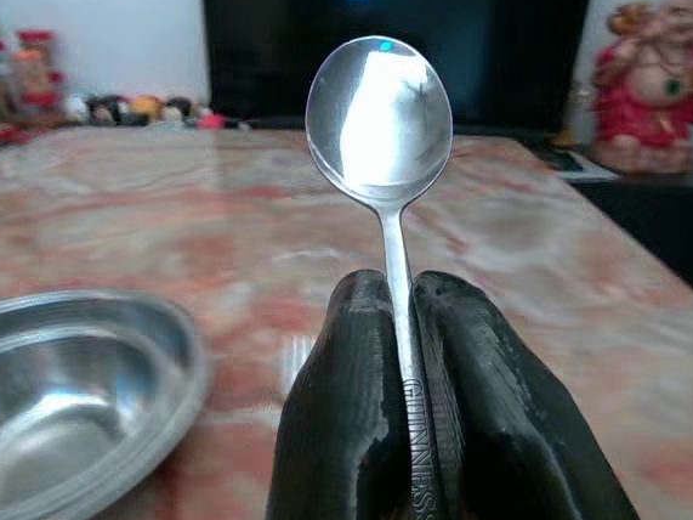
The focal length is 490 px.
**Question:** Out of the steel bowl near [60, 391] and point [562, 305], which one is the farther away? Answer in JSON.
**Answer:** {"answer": "point [562, 305]"}

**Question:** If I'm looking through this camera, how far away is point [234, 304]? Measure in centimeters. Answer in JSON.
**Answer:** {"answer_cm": 34.8}

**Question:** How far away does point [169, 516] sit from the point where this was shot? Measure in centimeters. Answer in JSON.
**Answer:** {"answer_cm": 20.4}

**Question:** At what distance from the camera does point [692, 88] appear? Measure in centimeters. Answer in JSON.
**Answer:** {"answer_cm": 112.7}

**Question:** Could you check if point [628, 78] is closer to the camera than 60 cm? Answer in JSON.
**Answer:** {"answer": false}

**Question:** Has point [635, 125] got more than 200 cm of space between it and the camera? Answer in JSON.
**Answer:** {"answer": false}

